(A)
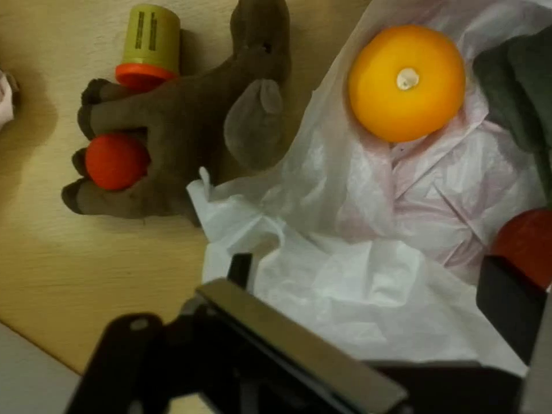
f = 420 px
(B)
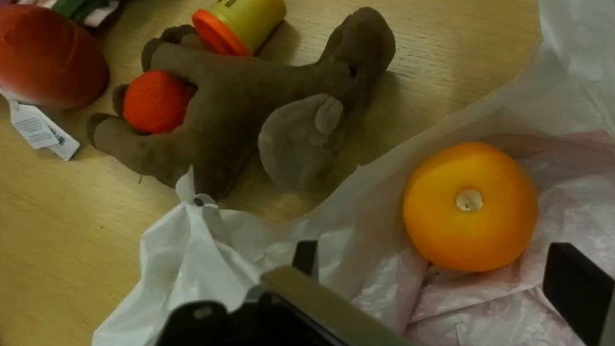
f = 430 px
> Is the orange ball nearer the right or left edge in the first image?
right
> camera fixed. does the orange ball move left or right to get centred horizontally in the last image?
right
